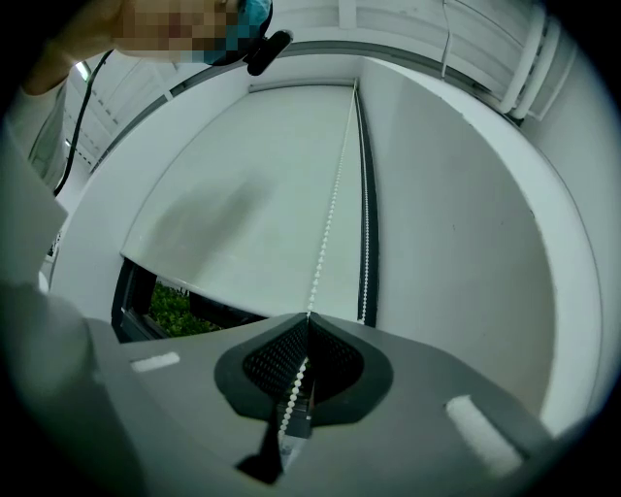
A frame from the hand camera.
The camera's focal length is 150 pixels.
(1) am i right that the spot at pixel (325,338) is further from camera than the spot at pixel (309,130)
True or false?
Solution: False
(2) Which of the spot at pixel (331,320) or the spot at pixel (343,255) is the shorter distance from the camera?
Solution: The spot at pixel (331,320)
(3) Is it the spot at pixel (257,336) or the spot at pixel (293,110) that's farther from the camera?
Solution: The spot at pixel (293,110)
